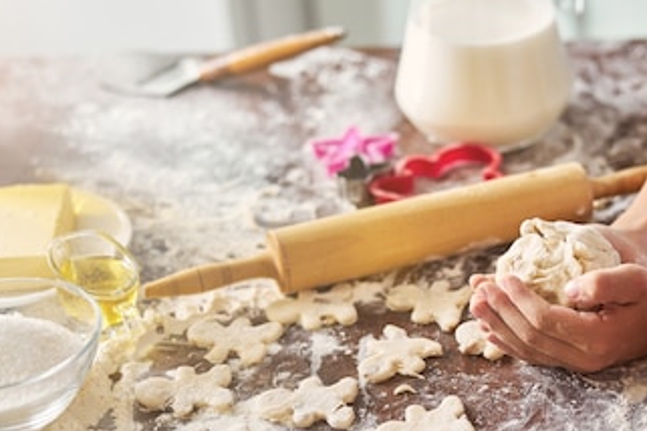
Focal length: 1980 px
**Question:** How far away does the point at (367,91) sit from the point where this was shot in meters? Round it.
**Answer:** 1.8 metres.

**Question:** I want to know how far the wooden rolling pin at (410,232) is from the camera. Answer in meters. Round it.
**Answer:** 1.5 metres.

**Question:** When you look at this photo, can you tell me which of the two, the block of butter at (7,232) or the knife at (230,63), is positioned farther away from the camera that took it?
**Answer:** The knife.

